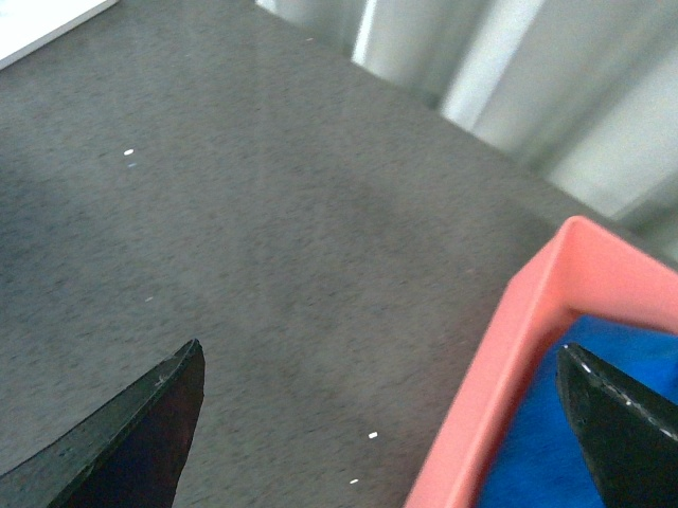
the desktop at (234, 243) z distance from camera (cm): 40
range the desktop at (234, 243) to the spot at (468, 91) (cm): 32
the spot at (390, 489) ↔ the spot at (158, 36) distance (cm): 56
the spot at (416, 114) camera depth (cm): 53
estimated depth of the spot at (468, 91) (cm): 49
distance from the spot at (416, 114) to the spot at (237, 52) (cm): 24
